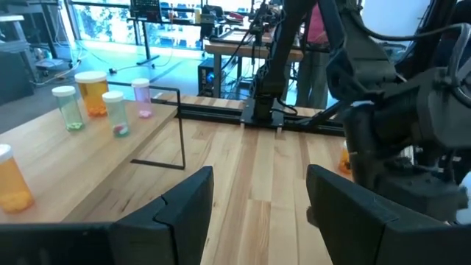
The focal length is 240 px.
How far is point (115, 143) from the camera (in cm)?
32.8
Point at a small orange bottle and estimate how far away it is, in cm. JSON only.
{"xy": [17, 199], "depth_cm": 21.8}
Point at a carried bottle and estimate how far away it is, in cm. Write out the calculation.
Location: (113, 98)
Edges: (112, 91), (119, 137)
Size in pixels = √((119 − 112)² + (137 − 91)²) = 47 px
Real size ≈ 6.5 cm
Depth = focal length × real size / size in pixels = 240 × 6.5 / 47 = 33.2 cm
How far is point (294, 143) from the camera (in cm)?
64.4
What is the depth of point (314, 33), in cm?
188.2
